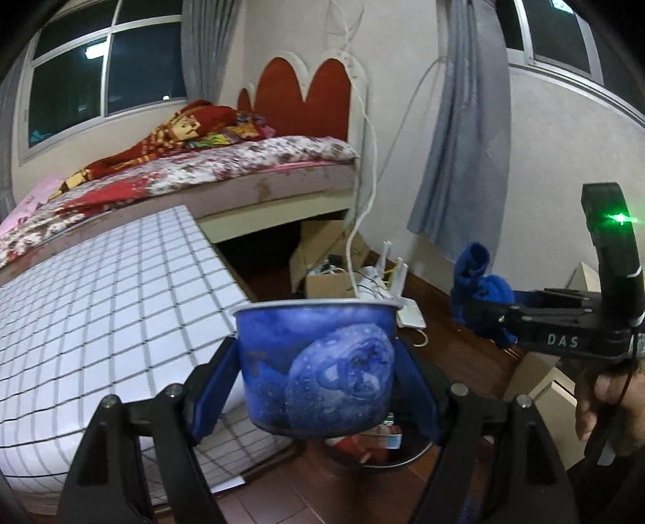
farther from viewpoint the spot at pixel 351,222 vs the spot at pixel 148,102: The spot at pixel 148,102
estimated 3D distance, the spot at pixel 251,114 to the spot at pixel 320,394: 168.3 cm
camera depth of the spot at pixel 288,160: 78.9 cm
distance between the spot at pixel 351,222 and the spot at pixel 350,315: 104.9 cm
the spot at pixel 149,293 vs the spot at pixel 251,114 nearer: The spot at pixel 149,293
range to the spot at pixel 350,315: 9.2 cm
the spot at pixel 320,394 z distance from camera: 8.0 cm
estimated 3D distance, the spot at pixel 288,160 to the spot at pixel 149,293: 68.3 cm
